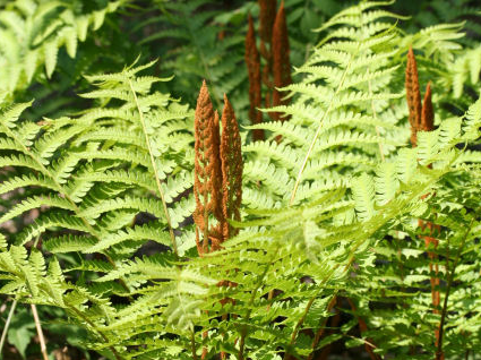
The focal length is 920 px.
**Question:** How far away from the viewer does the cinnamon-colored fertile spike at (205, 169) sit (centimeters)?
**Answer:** In this image, the depth of the cinnamon-colored fertile spike at (205, 169) is roughly 134 cm.

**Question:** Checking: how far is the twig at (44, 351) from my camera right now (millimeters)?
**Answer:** The twig at (44, 351) is at a depth of 1720 mm.

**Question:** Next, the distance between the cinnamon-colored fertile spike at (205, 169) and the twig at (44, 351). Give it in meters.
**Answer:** Measured point to point, the cinnamon-colored fertile spike at (205, 169) and the twig at (44, 351) are 0.59 m apart.

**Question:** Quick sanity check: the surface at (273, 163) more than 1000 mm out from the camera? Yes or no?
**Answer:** yes

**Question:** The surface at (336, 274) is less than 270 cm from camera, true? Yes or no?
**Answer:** yes

